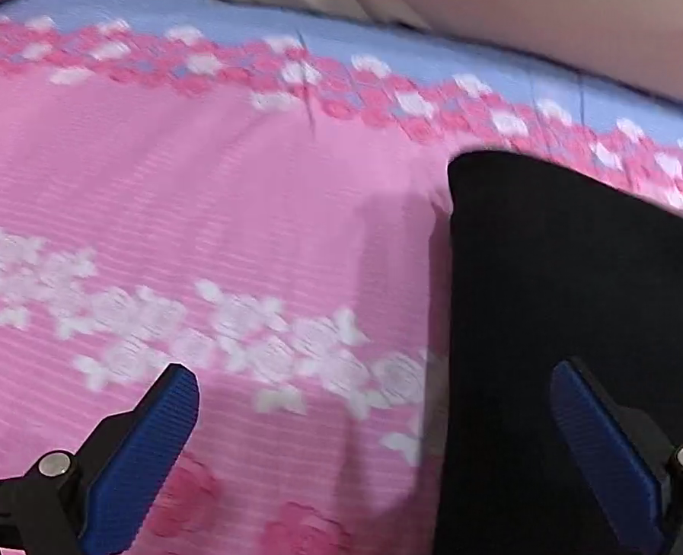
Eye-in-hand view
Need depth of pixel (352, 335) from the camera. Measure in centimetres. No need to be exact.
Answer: 23 centimeters
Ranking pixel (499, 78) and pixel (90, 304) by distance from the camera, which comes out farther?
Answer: Pixel (499, 78)
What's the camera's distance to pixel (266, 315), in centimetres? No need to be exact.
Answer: 22 centimeters
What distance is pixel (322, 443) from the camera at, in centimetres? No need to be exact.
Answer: 19 centimeters
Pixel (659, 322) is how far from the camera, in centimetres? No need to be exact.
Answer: 21 centimeters
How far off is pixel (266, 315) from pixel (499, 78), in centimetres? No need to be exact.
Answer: 37 centimeters
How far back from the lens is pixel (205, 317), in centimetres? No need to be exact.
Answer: 22 centimeters
